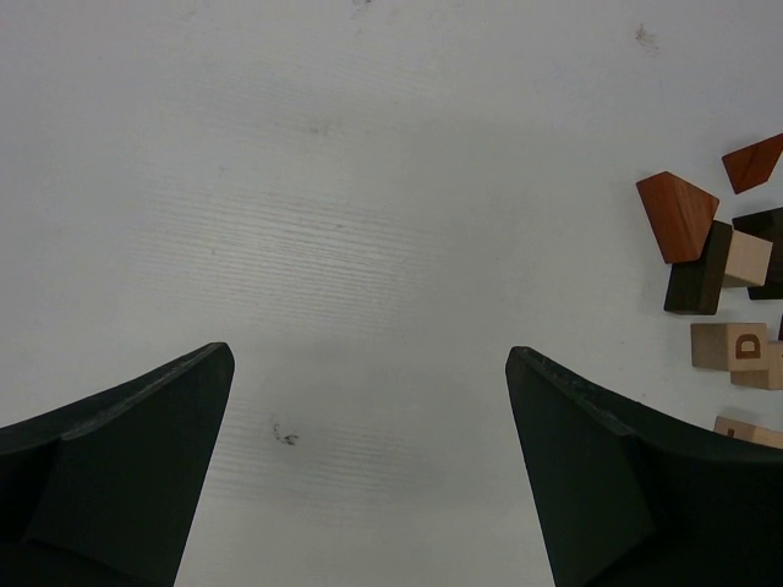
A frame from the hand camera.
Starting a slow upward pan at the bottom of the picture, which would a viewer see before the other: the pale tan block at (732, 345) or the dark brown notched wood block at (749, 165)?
the pale tan block
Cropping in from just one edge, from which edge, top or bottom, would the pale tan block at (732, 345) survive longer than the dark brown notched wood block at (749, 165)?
top
